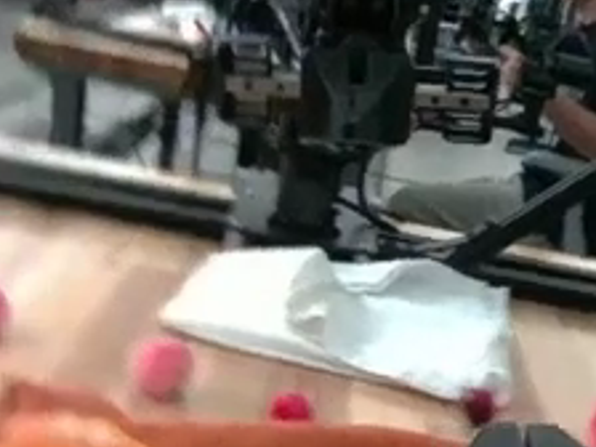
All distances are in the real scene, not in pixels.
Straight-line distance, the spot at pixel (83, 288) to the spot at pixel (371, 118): 0.24 m.
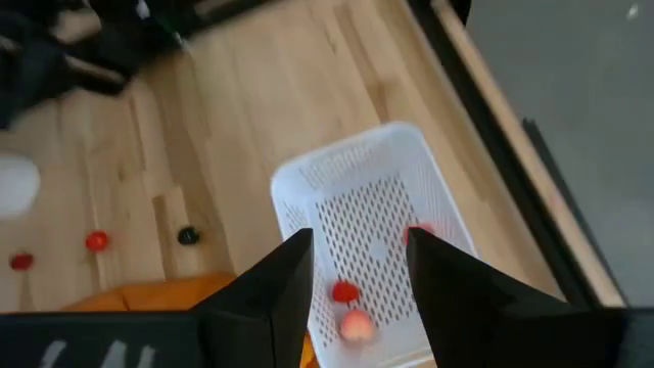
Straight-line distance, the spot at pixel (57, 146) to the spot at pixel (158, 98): 0.17 m.
